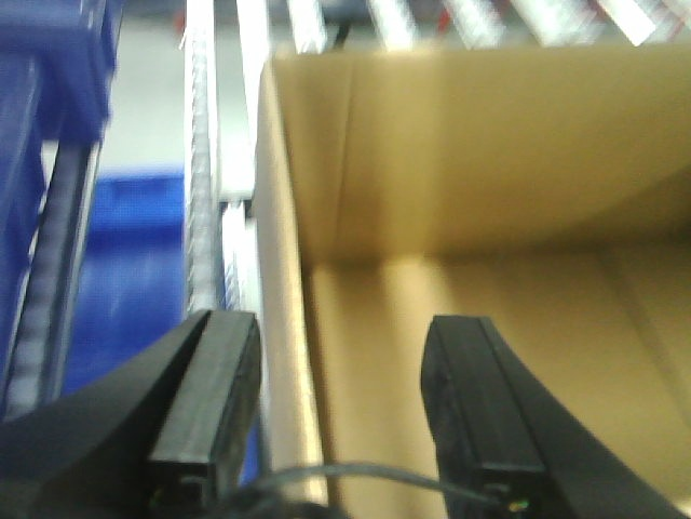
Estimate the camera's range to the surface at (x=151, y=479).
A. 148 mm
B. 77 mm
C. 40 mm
B
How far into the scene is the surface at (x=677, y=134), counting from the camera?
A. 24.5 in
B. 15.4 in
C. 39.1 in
B
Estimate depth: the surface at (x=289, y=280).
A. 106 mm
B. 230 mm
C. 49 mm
B
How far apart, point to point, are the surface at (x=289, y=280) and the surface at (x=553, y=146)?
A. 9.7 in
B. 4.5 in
A
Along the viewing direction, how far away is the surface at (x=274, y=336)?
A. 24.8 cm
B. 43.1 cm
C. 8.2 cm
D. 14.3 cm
A
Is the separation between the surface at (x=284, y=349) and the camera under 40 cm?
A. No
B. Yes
B
